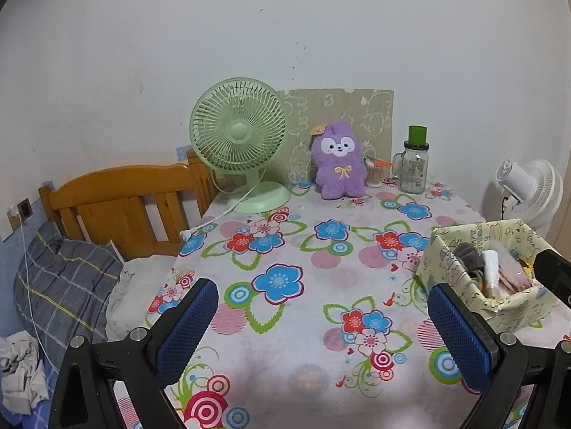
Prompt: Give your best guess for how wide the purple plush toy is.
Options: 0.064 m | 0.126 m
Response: 0.126 m

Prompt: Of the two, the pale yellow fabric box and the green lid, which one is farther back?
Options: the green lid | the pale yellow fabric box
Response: the green lid

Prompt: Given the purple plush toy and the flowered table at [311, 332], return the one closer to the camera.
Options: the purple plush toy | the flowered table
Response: the flowered table

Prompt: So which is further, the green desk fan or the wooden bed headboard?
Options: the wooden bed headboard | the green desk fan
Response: the wooden bed headboard

